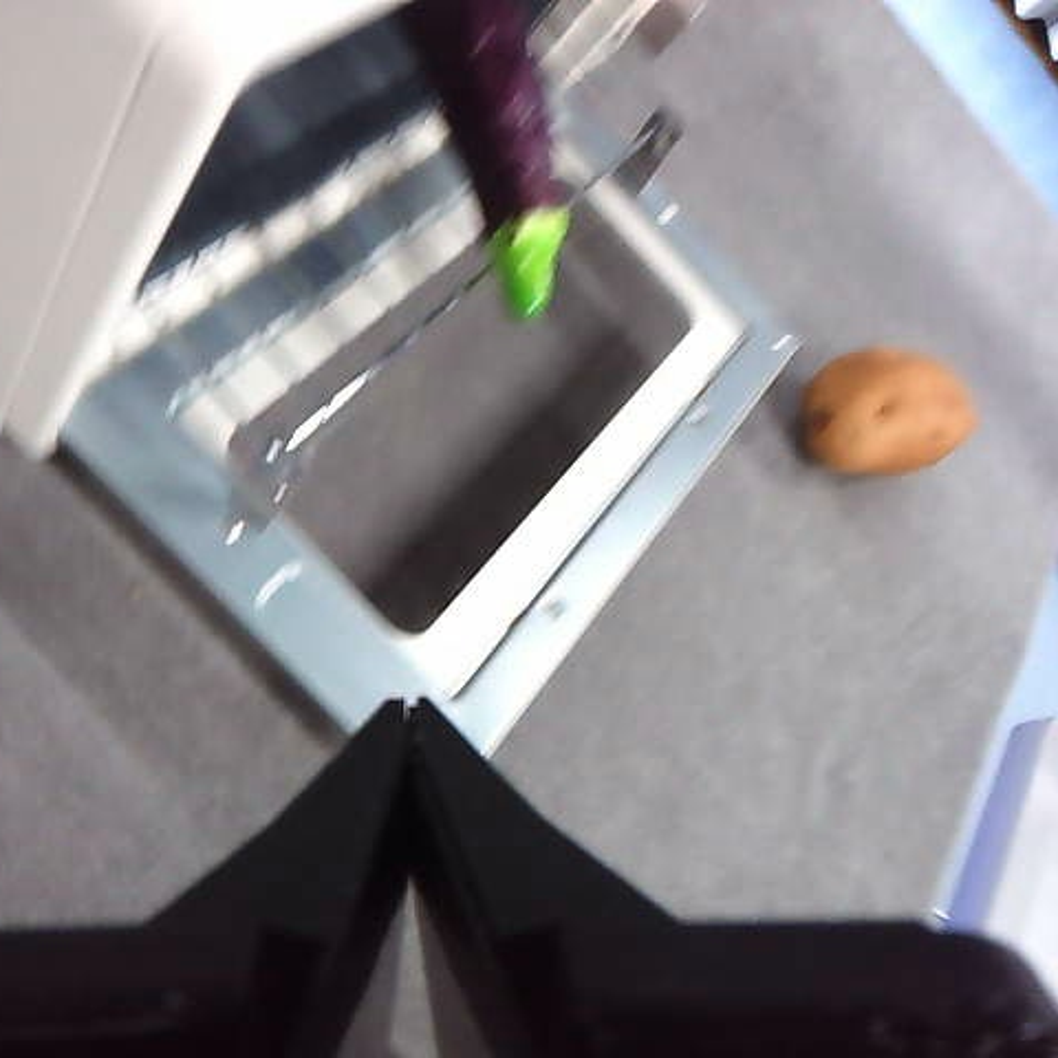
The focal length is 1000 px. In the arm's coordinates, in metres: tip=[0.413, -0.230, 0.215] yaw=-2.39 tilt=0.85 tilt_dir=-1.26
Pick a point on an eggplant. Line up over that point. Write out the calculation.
Eggplant: at (488, 106)
Going straight down, the gripper lands at: (107, 872)
Offset right in the picture ≈ 0.074 m
Offset up in the picture ≈ 0.226 m
Picture right, in the arm's axes = (cos(yaw), sin(yaw)) = (cos(-2.39), sin(-2.39)) = (-0.731, -0.683)
Picture up, in the arm's axes = (-sin(yaw), cos(yaw)) = (0.683, -0.731)
Move = offset right × picture right + offset up × picture up = 0.074 × (-0.731, -0.683) + 0.226 × (0.683, -0.731) = (0.100, -0.216) m
New position = tip + move = (0.413, -0.230) + (0.100, -0.216) = (0.513, -0.446) m
Length of the move = √(0.100² + (-0.216)²) = 0.238 m
Already lined up (within 0.02 m)? 0.238 ≥ 0.02, so no
